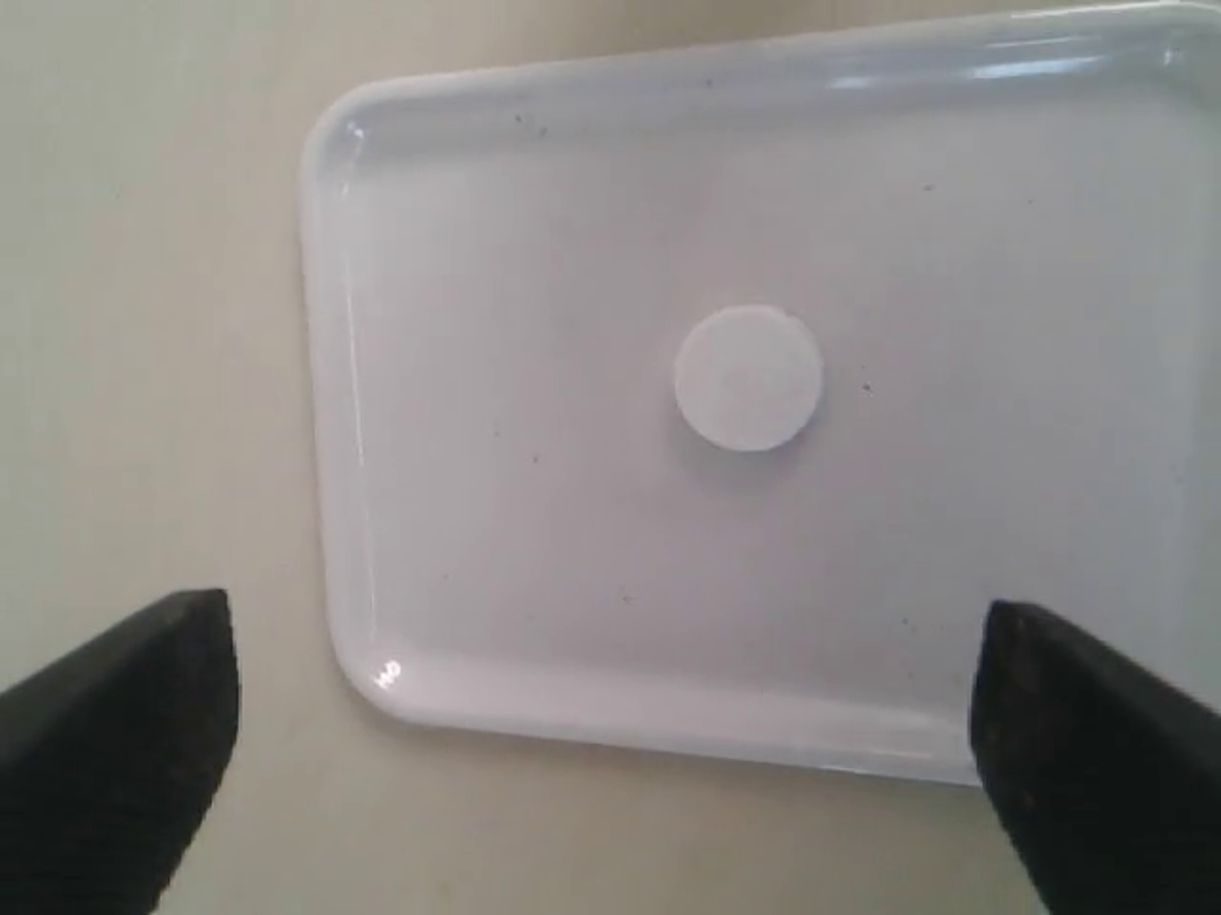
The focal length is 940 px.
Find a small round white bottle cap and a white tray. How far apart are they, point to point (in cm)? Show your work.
Small round white bottle cap: at (748, 366), depth ≈ 25.9 cm
White tray: at (977, 201), depth ≈ 24.2 cm
Difference in the image plane ≈ 6.9 cm
Depth difference = 25.9 - 24.2 = 1.7 cm
Distance = √(difference in the image plane² + depth difference²) = √(6.9² + 1.7²) = 7.1 cm
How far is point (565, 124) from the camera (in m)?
0.269
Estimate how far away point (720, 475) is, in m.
0.271
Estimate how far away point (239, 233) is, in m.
0.304
